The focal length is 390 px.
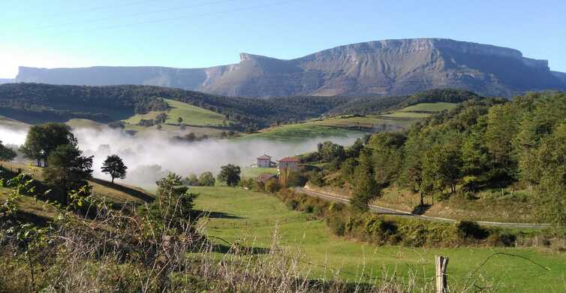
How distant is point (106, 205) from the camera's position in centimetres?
533

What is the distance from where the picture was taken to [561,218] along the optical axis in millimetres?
27672

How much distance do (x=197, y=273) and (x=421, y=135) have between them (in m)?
72.2

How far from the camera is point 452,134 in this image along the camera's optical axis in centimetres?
6106

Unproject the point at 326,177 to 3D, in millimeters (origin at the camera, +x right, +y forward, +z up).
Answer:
(8584, 77562, -6196)

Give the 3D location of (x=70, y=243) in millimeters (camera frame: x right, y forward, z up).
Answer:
(-2804, 5156, -1285)

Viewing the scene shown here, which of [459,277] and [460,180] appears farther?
[460,180]

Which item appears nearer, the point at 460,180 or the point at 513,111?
the point at 460,180

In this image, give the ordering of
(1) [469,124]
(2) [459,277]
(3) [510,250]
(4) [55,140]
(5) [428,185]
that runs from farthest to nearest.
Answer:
(1) [469,124] > (4) [55,140] > (5) [428,185] > (3) [510,250] > (2) [459,277]

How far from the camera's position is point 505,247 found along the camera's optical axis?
93.0 feet

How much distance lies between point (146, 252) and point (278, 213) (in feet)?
177

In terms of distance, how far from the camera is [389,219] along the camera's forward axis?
124 feet

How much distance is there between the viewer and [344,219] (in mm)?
40875

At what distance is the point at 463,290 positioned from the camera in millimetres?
4742

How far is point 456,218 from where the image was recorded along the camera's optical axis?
41812mm

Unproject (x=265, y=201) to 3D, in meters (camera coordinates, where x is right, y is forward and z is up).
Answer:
(-3.15, 69.75, -9.87)

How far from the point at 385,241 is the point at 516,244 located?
1029 cm

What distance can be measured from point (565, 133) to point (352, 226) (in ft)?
81.1

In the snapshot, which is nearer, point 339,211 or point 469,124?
point 339,211

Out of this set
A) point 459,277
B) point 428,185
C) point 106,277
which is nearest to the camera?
point 106,277

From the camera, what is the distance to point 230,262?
18.7 ft

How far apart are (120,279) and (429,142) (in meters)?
64.8

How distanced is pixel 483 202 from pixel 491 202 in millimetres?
804
